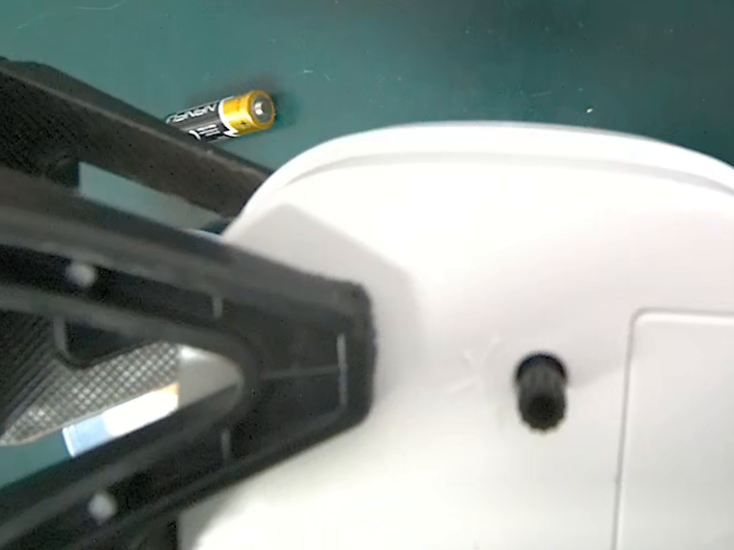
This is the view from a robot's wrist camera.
What's the as-the-crow-flies distance from the white alarm at (450,229) to point (569,280)? Reply in plain English.
=> About 0.015 meters.
Please give distance of point (545,343) from the long rectangular battery cover at (694,468). Reply in plain English.
=> It comes to 0.024 meters.
How far does the camera sit from the long rectangular battery cover at (694,468)? Reply in plain English.
=> Around 0.079 meters.
